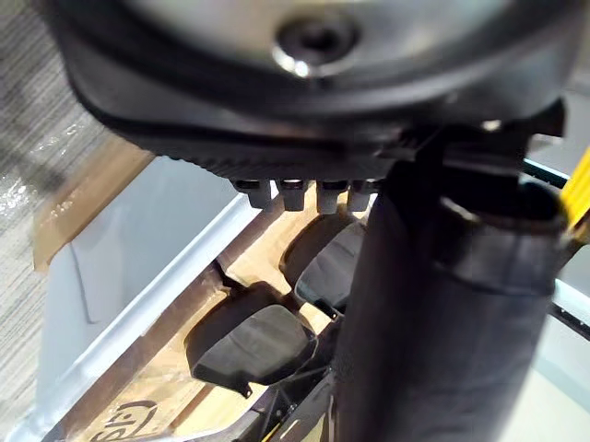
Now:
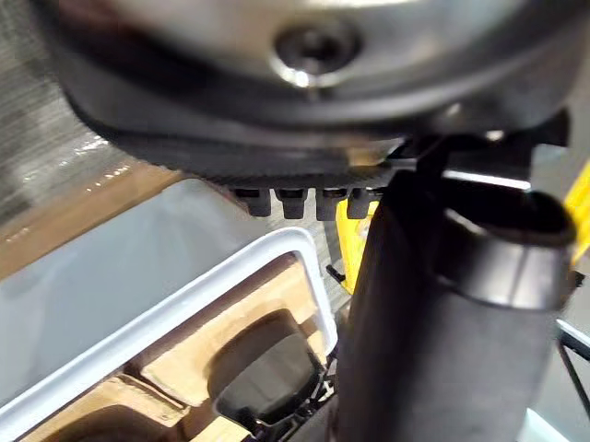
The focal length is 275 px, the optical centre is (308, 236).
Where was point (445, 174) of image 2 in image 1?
moved
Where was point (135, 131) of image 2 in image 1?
on the gripper
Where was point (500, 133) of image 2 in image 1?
moved
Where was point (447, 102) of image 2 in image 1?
moved
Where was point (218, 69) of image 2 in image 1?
moved
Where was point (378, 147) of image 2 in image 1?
moved
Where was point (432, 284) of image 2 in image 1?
on the gripper
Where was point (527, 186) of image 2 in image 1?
moved
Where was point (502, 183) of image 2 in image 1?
moved
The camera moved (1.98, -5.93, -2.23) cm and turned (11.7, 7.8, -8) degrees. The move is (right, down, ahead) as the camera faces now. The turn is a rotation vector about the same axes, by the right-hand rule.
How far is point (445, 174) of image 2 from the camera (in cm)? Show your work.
In image 1: it moved, so can't triangulate
Estimated depth ~ 5.2 cm
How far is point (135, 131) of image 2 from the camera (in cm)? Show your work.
In image 1: it moves with the camera, so can't triangulate
Estimated depth ~ 5.2 cm
